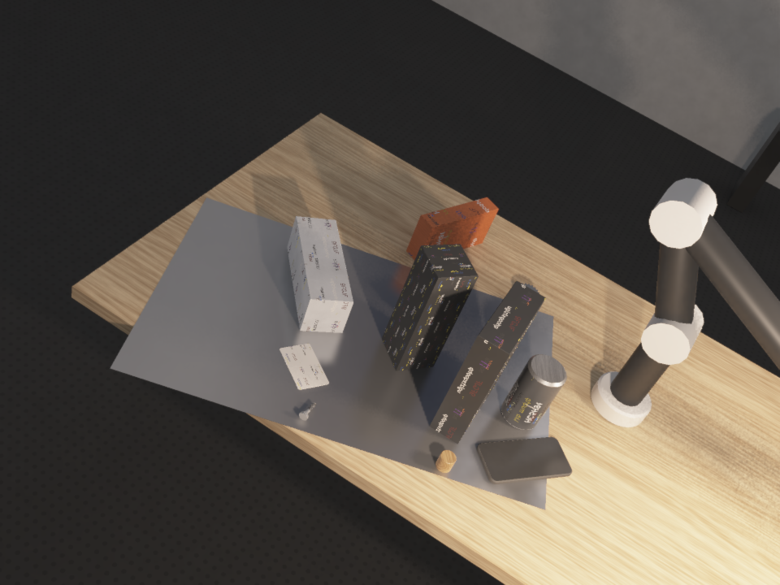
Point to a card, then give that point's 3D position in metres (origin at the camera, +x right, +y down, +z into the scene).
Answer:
[304,366], at (-0.137, 0.118, 1.396)

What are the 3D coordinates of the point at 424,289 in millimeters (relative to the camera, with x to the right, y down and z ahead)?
(53, -4, 1342)

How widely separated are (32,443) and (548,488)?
1172mm

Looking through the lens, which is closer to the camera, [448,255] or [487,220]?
[448,255]

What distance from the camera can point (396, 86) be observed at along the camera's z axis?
3443 mm

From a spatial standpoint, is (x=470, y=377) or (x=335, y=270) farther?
(x=335, y=270)

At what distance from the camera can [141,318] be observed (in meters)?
1.37

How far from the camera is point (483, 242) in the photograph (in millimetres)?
1762

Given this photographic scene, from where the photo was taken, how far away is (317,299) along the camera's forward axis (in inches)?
55.21

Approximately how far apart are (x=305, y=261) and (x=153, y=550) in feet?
2.57

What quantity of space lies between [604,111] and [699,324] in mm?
2576

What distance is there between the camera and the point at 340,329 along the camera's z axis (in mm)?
1465

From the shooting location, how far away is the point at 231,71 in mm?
3181

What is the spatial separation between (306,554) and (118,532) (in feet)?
1.32

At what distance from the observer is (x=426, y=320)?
1.37 metres

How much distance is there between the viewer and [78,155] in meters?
2.62

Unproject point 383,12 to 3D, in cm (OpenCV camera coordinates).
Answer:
(-2.7, -123.3, 385.7)

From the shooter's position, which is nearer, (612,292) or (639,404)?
(639,404)
